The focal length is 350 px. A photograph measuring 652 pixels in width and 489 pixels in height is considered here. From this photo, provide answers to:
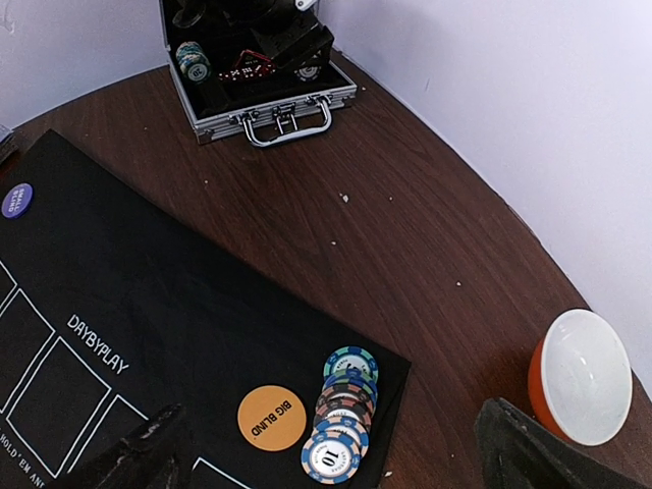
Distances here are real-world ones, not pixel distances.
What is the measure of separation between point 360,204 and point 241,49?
32.9 cm

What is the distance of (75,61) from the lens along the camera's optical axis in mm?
378

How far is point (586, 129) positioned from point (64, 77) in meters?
0.689

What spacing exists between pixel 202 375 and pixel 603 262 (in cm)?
39.8

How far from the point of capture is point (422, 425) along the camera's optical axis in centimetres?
23.3

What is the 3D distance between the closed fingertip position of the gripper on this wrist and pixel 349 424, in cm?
13.8

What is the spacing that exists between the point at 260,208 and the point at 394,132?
0.202m

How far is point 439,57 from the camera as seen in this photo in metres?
0.384

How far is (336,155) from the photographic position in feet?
1.236

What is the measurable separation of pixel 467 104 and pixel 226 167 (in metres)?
0.294

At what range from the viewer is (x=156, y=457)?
0.069 metres

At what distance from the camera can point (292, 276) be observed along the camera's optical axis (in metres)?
0.289

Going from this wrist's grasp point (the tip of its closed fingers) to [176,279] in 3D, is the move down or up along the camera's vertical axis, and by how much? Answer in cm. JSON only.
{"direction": "up", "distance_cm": 2.3}

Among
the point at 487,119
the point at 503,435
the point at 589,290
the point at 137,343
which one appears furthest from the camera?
the point at 487,119

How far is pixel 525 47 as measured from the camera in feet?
0.912

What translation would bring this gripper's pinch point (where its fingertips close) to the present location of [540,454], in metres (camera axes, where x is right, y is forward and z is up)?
(0.046, -0.034, 0.007)

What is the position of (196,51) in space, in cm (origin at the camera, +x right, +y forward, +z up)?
(-18.6, 40.3, 26.3)

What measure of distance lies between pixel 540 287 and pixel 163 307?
14.25 inches

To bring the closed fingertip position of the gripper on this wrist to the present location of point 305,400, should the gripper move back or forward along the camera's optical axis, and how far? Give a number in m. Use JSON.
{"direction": "forward", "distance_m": 0.140}

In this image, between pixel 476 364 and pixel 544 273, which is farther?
pixel 544 273

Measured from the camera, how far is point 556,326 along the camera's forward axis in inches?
9.19

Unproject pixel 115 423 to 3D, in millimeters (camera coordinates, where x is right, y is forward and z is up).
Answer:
(-159, 197, -134)

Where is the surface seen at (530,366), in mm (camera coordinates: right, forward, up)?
(167, 242, -104)

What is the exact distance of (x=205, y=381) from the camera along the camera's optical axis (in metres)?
0.228

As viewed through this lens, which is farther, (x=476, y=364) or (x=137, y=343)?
(x=476, y=364)

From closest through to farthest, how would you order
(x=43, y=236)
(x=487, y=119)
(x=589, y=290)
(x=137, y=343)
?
(x=137, y=343), (x=43, y=236), (x=589, y=290), (x=487, y=119)
